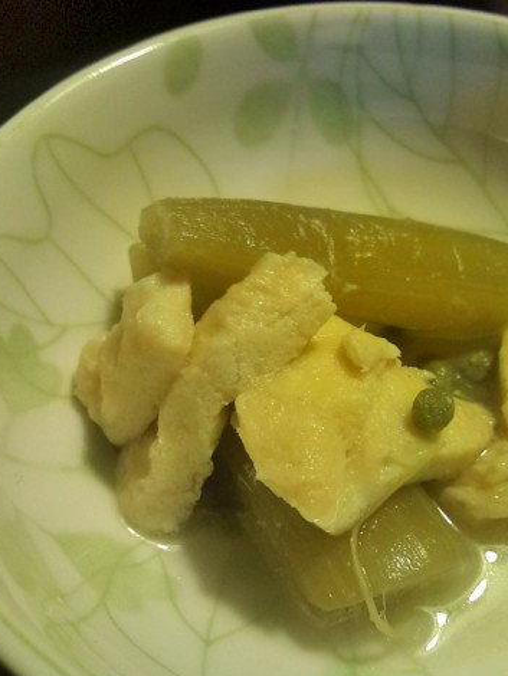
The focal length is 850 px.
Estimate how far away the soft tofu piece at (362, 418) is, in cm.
15.5
